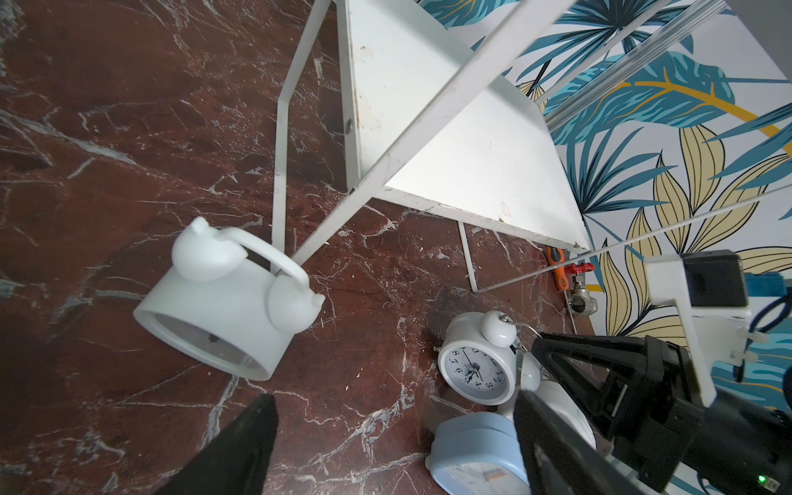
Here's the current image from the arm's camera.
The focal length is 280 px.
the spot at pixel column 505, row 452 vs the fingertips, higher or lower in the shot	lower
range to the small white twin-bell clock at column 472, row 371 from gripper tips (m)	0.245
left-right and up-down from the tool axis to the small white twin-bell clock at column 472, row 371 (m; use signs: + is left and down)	[-0.086, 0.168]
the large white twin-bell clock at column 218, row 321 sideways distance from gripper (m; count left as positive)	0.092
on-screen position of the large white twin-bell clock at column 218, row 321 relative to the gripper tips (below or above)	above
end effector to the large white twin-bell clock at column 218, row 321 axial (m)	0.050
